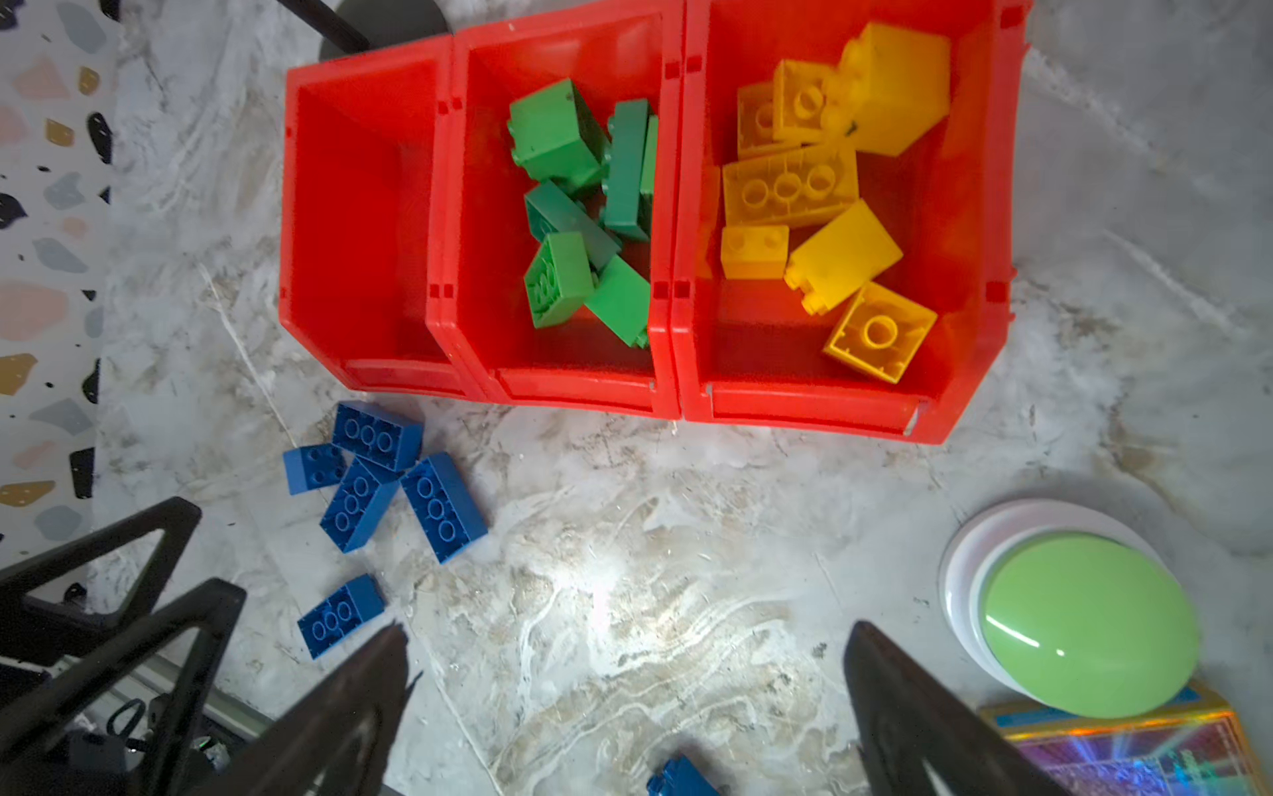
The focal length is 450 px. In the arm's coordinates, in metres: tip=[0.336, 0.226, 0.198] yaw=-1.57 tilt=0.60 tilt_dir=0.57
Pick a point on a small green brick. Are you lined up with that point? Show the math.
Small green brick: at (620, 184)
Spot straight below the gripper: (730, 494)
Gap right in the image ≈ -0.052 m
Gap up in the image ≈ 0.163 m
Image right, in the arm's axes = (cos(yaw), sin(yaw)) = (cos(-1.57), sin(-1.57)) = (0.001, -1.000)
Image up, in the arm's axes = (-sin(yaw), cos(yaw)) = (1.000, 0.001)
Move = gap right × image right + gap up × image up = -0.052 × (0.001, -1.000) + 0.163 × (1.000, 0.001) = (0.163, 0.052) m
New position = tip + move = (0.336, 0.226) + (0.163, 0.052) = (0.499, 0.278) m
Length of the move = √(0.163² + 0.052²) = 0.171 m
Lined up (within 0.02 m)? 0.171 ≥ 0.02, so no
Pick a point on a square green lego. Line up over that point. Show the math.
Square green lego: at (559, 274)
Spot straight below the gripper: (730, 494)
Gap right in the image ≈ -0.076 m
Gap up in the image ≈ 0.112 m
Image right, in the arm's axes = (cos(yaw), sin(yaw)) = (cos(-1.57), sin(-1.57)) = (0.001, -1.000)
Image up, in the arm's axes = (-sin(yaw), cos(yaw)) = (1.000, 0.001)
Move = gap right × image right + gap up × image up = -0.076 × (0.001, -1.000) + 0.112 × (1.000, 0.001) = (0.112, 0.076) m
New position = tip + move = (0.336, 0.226) + (0.112, 0.076) = (0.448, 0.302) m
Length of the move = √(0.112² + 0.076²) = 0.135 m
Lined up before the move (within 0.02 m)? 0.135 ≥ 0.02, so no
